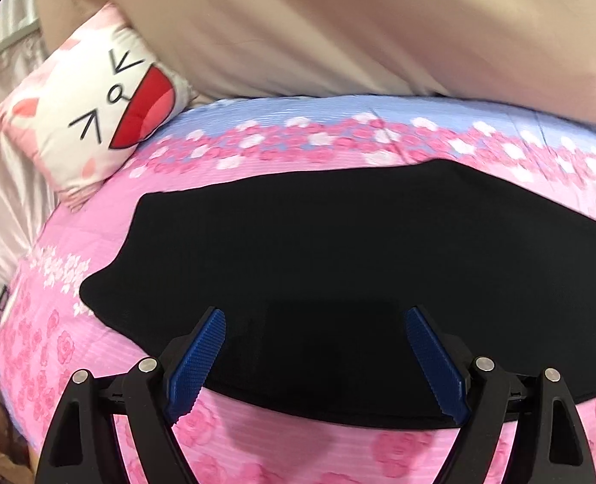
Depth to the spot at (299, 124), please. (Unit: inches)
Estimated at 14.9 in.
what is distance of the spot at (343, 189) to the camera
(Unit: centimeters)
The spot at (343, 189) sits about 22.6 cm away.
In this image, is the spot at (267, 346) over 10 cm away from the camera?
yes
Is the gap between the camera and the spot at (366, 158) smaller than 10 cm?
no
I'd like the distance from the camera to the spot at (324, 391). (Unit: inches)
Roughly 5.7 in.
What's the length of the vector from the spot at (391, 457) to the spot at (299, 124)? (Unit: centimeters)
approx 41.2 cm
